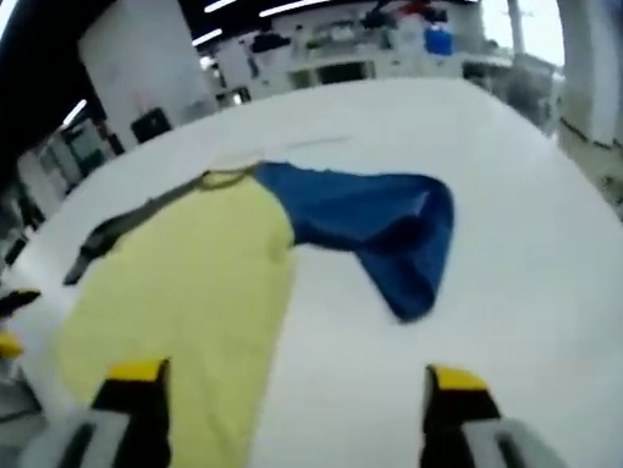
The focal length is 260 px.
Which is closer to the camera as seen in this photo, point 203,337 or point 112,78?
point 203,337

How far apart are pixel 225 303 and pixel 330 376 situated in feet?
0.392

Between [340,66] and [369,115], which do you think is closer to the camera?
[369,115]

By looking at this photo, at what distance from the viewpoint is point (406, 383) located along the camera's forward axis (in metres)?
0.140

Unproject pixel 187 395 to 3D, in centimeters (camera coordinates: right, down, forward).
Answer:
(-9.7, 12.8, 15.7)

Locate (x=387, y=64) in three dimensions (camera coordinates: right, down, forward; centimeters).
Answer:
(68.2, -146.6, 179.3)

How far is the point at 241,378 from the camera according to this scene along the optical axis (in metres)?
0.165

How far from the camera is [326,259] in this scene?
239 mm

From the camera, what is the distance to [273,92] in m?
2.105

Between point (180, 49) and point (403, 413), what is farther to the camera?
point (180, 49)

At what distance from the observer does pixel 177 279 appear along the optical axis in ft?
0.863

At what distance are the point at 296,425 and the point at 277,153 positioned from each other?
43.3 cm

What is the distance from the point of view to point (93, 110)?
2.099m

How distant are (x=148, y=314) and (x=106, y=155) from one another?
5774 mm

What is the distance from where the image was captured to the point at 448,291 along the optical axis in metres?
0.183

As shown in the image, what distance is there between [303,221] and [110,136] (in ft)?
12.009

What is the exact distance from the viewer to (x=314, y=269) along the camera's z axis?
234 mm

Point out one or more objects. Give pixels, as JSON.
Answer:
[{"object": "table", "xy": [525, 247]}]
